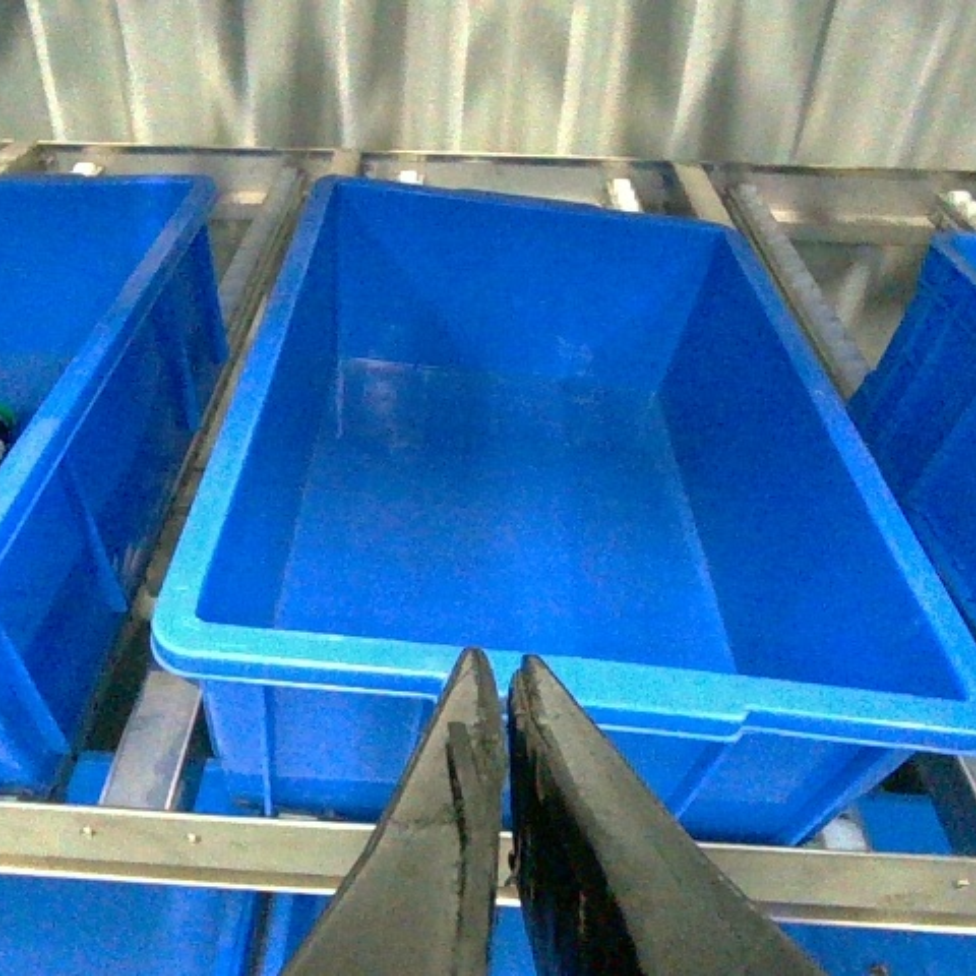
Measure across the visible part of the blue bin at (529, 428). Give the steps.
Physical size ~ 34.9 cm
Edge pixels: (201, 489), (910, 531)
Apparent size = sqrt((910 - 201)**2 + (531 - 489)**2) = 710 px
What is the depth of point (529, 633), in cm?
53.8
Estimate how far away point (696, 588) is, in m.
0.580
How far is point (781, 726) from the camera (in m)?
0.314
